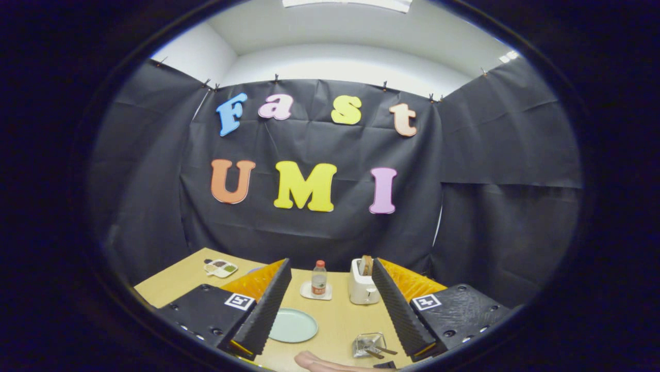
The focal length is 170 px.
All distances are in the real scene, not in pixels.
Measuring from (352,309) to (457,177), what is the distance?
0.96 m

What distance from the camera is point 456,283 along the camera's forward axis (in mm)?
579

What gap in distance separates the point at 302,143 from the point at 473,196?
105.4 centimetres

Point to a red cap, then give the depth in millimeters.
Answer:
[320,263], 535 millimeters

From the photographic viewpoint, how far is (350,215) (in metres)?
0.93

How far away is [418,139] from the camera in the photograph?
0.96m

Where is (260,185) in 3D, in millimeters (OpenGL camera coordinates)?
(-447, 27, -926)

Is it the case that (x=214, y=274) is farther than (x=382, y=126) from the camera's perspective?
No

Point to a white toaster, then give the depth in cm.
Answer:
[361,283], 49.1 cm

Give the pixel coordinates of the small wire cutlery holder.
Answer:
(368,344)

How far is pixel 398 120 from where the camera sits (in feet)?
3.24

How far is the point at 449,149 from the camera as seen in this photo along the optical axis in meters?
0.88

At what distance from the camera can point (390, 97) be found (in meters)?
1.02

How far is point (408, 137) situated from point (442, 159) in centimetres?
29.6

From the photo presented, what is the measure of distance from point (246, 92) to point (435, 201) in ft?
5.45

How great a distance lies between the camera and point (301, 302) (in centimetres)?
51.3

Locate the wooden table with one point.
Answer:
[337, 315]

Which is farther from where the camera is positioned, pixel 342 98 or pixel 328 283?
pixel 342 98

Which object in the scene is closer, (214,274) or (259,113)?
(214,274)

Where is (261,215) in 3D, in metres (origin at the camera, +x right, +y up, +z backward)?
(-0.435, -0.174, -0.912)

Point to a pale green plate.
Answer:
(292,325)

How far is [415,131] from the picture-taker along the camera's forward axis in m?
0.98
